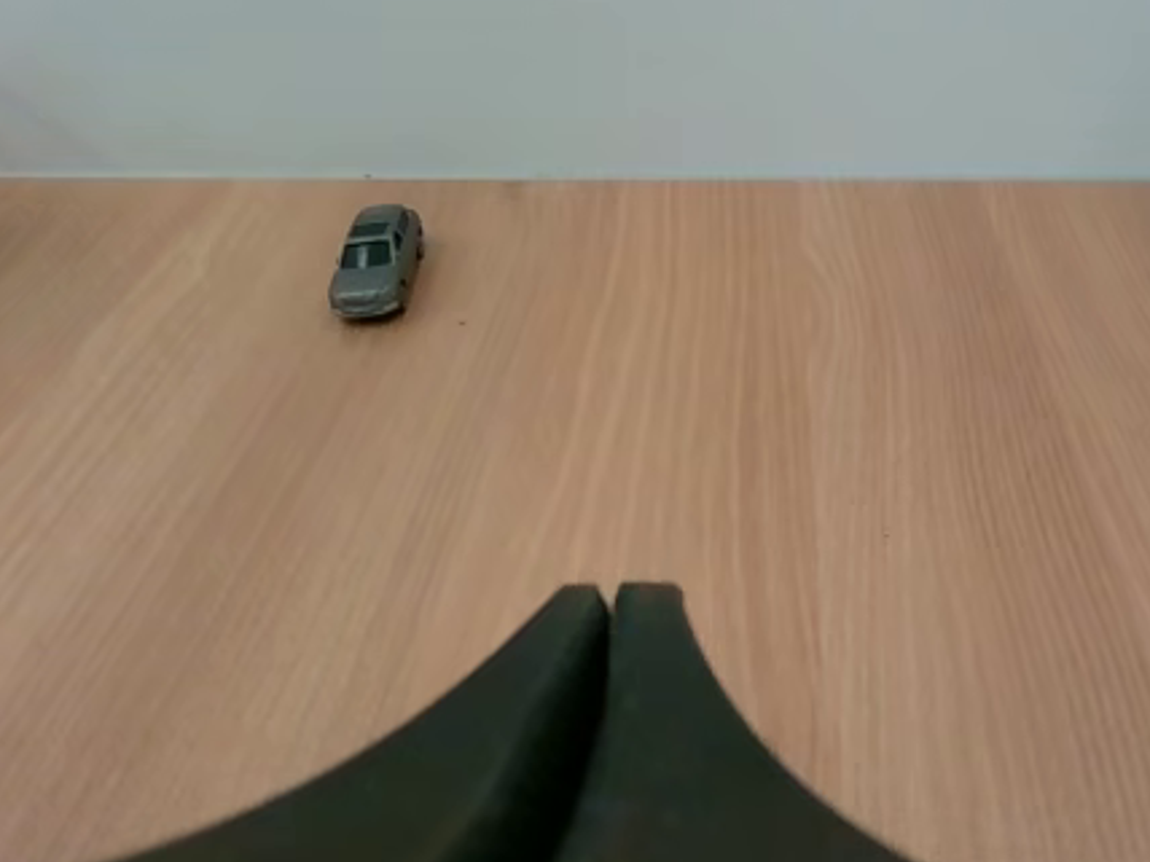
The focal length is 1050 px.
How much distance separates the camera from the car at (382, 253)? 39.8 cm
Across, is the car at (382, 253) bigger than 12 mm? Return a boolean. true
